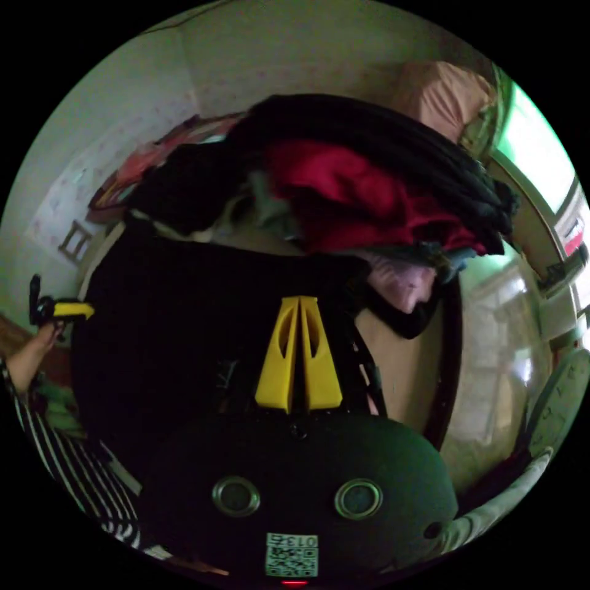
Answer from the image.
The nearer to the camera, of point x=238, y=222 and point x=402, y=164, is point x=402, y=164.
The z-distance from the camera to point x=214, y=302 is 26 cm.
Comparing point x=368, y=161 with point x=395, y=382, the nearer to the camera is point x=368, y=161.
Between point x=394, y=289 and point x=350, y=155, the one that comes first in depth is point x=350, y=155.
